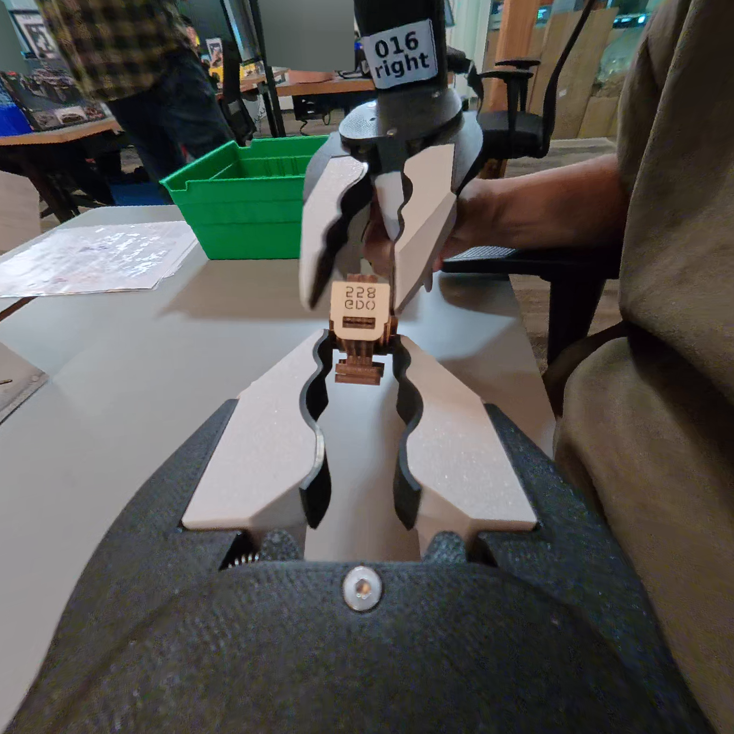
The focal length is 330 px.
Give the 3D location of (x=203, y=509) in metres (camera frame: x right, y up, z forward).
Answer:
(-0.033, -0.028, 0.066)

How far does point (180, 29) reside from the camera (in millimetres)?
1065

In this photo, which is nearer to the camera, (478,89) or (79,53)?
(79,53)

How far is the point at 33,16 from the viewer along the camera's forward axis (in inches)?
86.78

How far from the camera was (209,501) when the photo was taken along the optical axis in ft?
0.219

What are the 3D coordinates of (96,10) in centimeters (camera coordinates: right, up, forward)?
(-81.1, 107.0, 98.0)

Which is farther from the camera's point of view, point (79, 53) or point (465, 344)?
point (79, 53)

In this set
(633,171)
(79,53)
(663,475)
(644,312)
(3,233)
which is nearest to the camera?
(663,475)

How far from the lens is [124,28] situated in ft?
3.322

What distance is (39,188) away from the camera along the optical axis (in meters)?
1.910

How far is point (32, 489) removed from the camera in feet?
0.738

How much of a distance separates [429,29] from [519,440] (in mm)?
214

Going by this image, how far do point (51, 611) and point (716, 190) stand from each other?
15.77 inches

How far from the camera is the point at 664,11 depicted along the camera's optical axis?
204 millimetres

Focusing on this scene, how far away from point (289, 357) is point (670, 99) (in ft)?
0.813

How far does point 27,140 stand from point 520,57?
2.724 m

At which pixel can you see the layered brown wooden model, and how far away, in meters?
(359, 356), 0.130 meters

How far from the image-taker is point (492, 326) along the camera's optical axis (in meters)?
0.313
